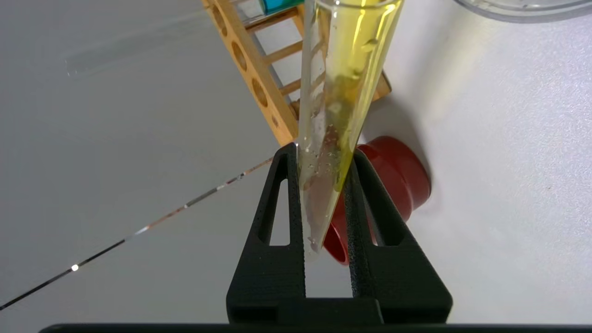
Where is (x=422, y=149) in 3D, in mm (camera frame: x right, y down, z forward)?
(99, -12, 227)

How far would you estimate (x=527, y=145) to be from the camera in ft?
0.502

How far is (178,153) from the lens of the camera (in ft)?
1.303

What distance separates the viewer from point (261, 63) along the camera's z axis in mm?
201

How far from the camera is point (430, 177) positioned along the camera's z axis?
23.6cm

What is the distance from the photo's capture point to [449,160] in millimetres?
208

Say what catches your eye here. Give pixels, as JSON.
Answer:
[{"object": "tube", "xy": [342, 83]}]

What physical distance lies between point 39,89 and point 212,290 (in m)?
0.332

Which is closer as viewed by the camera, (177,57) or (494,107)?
(494,107)

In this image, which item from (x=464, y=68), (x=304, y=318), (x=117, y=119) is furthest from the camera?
(x=117, y=119)

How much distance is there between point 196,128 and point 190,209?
0.360 feet

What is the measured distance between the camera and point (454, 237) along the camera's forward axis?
24.8cm

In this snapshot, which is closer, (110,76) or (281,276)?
(281,276)

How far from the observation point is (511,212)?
0.183 m

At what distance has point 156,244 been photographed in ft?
1.266

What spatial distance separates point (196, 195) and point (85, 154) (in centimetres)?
14.4

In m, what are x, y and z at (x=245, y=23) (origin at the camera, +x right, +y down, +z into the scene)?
(-0.036, -0.106, 0.225)

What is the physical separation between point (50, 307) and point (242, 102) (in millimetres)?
348
